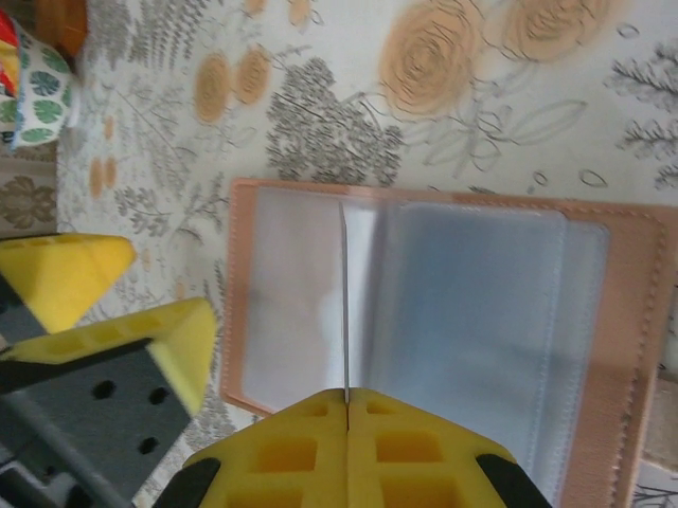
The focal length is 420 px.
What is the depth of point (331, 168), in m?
0.175
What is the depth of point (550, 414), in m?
0.116
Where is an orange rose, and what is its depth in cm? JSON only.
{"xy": [429, 52], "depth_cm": 14.1}
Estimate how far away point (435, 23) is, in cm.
13.9
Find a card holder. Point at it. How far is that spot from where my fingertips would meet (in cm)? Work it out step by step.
Where the fingertips would meet: at (347, 411), depth ≈ 9.3 cm
Card holder: at (510, 314), depth ≈ 12.2 cm
Ahead = object depth - fingertip depth = 12.2 - 9.3 = 2.9 cm
Right of the fingertips ≈ 4.9 cm
Down from the fingertips ≈ -1.7 cm
Straight-line distance = sqrt(ahead^2 + right^2 + down^2) = sqrt(2.9^2 + 4.9^2 + (-1.7)^2) = 5.9 cm
